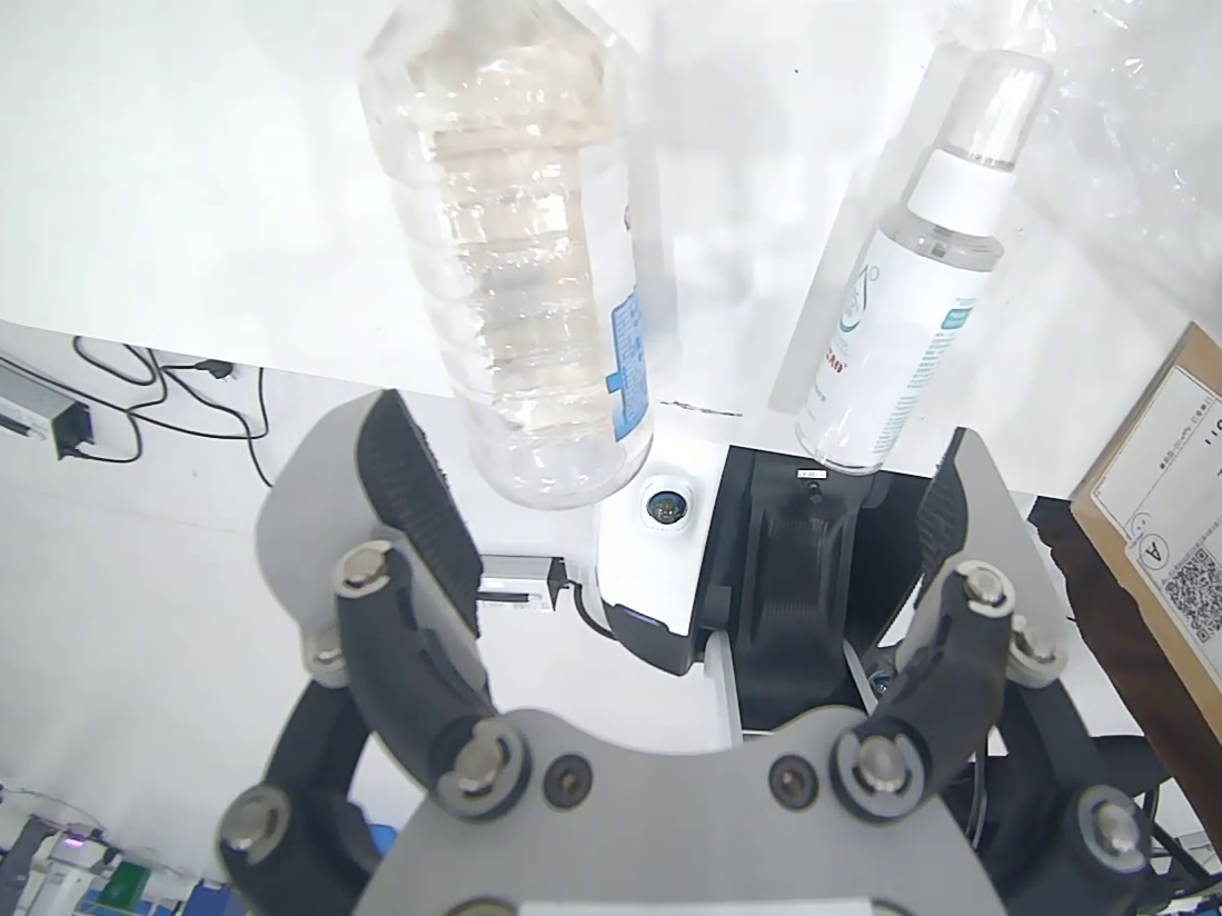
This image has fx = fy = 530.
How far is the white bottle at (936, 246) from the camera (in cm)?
16.6
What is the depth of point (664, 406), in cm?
23.9
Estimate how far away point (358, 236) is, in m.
0.19
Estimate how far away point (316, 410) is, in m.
1.01
